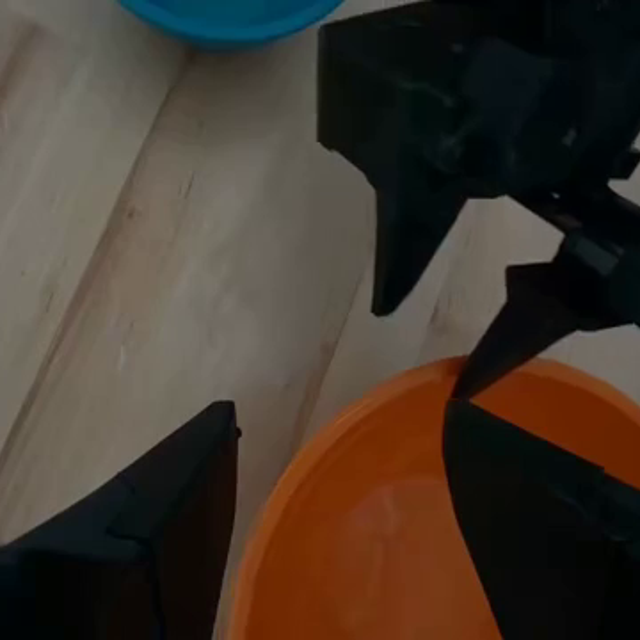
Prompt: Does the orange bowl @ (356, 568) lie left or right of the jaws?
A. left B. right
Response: B

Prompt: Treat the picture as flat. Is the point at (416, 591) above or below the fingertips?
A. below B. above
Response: A

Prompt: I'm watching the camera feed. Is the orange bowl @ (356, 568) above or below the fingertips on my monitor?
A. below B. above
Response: A

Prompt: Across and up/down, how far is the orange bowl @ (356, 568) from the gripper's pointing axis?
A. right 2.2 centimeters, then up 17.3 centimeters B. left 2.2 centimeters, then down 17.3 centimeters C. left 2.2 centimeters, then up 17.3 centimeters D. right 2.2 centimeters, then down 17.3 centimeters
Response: D

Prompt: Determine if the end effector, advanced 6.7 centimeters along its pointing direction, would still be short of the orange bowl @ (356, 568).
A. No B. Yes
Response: B

